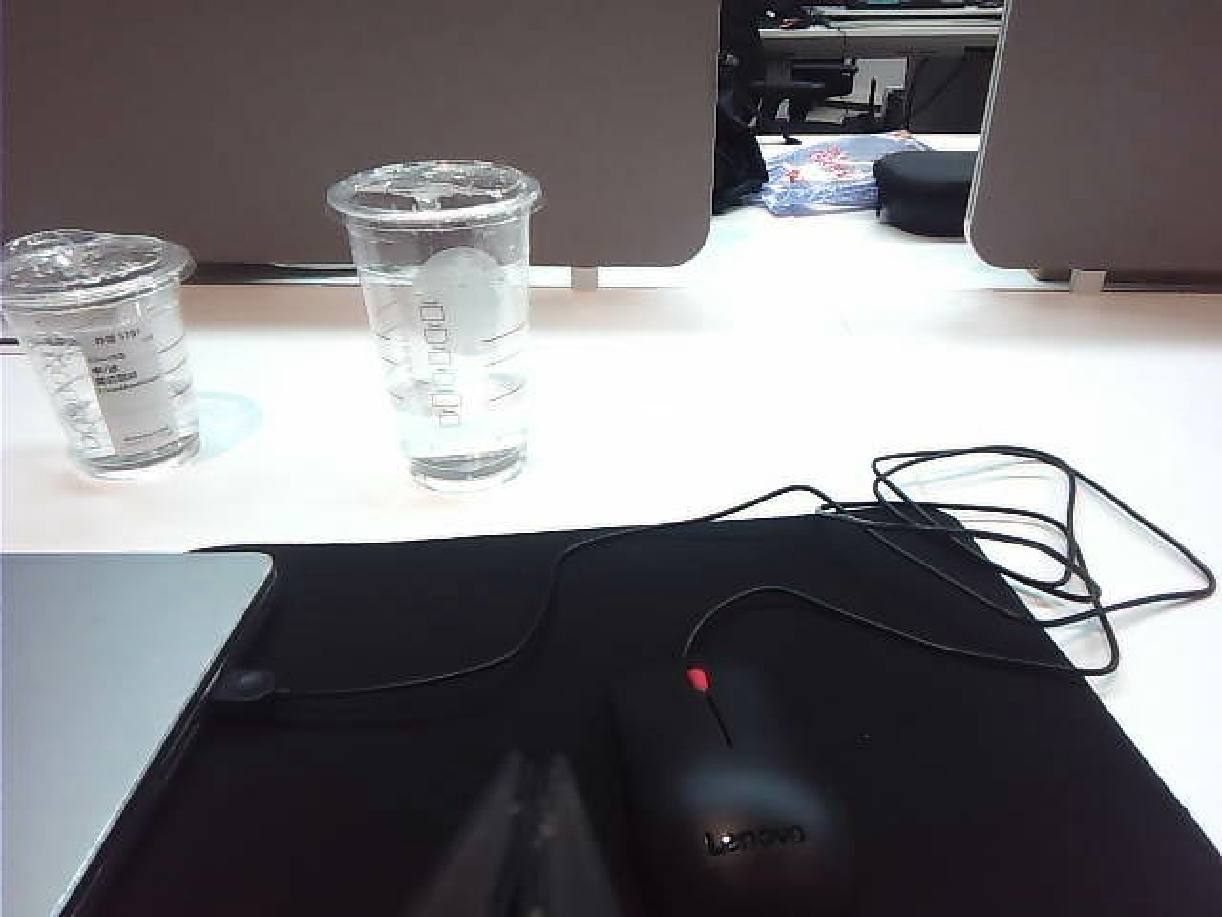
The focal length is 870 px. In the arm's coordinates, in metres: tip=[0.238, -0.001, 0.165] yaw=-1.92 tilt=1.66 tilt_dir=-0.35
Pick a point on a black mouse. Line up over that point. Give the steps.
Black mouse: pixel (736, 791)
Spot straight below the gripper: below the picture
Gap right in the picture: about 0.039 m
Gap up in the picture: about 0.108 m
Picture right, in the arm's axes = (cos(yaw), sin(yaw)) = (cos(-1.92), sin(-1.92)) = (-0.342, -0.940)
Picture up, in the arm's axes = (-sin(yaw), cos(yaw)) = (0.940, -0.342)
Move = gap right * picture right + gap up * picture up = 0.039 * (-0.342, -0.940) + 0.108 * (0.940, -0.342) = (0.088, -0.074) m
New position = tip + move = (0.238, -0.001) + (0.088, -0.074) = (0.326, -0.075) m
Distance to move = sqrt(0.088^2 + (-0.074)^2) = 0.115 m
Already lined up (within 0.02 m)? 0.115 >= 0.02, so no
